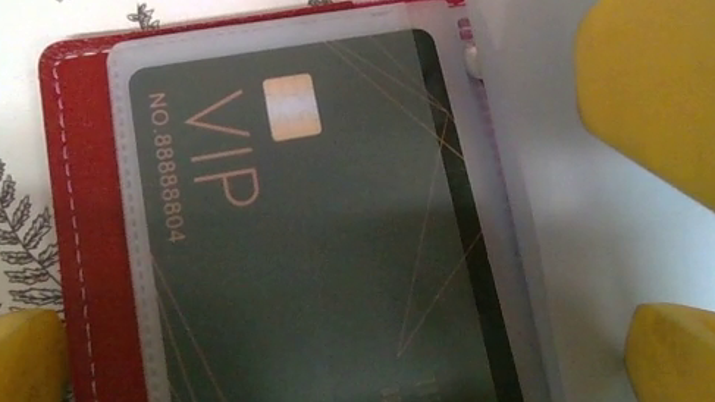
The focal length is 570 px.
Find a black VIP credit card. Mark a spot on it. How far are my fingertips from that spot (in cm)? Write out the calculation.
Where the fingertips would meet: pixel (346, 333), depth ~ 9.4 cm
Black VIP credit card: pixel (335, 335), depth ~ 9.2 cm
Ahead = object depth - fingertip depth = 9.2 - 9.4 = -0.2 cm
Right of the fingertips ~ -0.2 cm
Down from the fingertips ~ 0.0 cm
Distance = sqrt(ahead**2 + right**2 + down**2) = sqrt((-0.2)**2 + (-0.2)**2 + 0.0**2) = 0.3 cm
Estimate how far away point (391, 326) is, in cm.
9.3
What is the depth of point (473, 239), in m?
0.10
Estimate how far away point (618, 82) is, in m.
0.07
